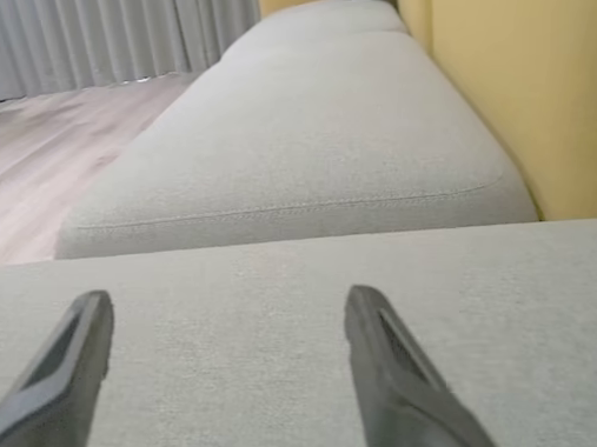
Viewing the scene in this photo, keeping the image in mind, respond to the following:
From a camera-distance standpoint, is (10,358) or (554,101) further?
(554,101)

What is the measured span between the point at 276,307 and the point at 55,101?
144.24 inches

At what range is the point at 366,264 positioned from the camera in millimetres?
404

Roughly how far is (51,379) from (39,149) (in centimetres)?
268.6

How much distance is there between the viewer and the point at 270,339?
32.6 centimetres

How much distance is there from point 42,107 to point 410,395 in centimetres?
383.8

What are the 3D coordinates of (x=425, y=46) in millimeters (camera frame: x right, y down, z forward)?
(330, -467, 1626)

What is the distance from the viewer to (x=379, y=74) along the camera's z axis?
3.408 ft

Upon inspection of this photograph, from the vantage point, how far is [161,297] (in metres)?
0.394

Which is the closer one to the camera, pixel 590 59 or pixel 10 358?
pixel 10 358

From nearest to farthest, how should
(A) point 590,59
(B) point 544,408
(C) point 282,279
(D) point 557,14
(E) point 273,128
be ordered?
(B) point 544,408, (C) point 282,279, (A) point 590,59, (D) point 557,14, (E) point 273,128

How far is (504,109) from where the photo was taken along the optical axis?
2.604ft

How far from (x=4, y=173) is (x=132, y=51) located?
6.145 ft

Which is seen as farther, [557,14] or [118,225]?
[118,225]

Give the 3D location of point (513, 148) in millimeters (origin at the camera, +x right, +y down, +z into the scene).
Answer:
(256, -88, 743)

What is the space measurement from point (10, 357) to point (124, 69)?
3849 mm

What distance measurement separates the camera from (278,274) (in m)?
0.404

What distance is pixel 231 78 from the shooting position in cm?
123.0

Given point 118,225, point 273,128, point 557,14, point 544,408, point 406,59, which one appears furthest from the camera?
point 406,59

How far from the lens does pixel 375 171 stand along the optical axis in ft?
2.168

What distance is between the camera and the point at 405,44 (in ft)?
4.556

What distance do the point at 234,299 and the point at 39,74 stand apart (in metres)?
4.101

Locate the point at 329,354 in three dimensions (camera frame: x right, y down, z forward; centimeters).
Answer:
(1.6, 7.0, 30.7)
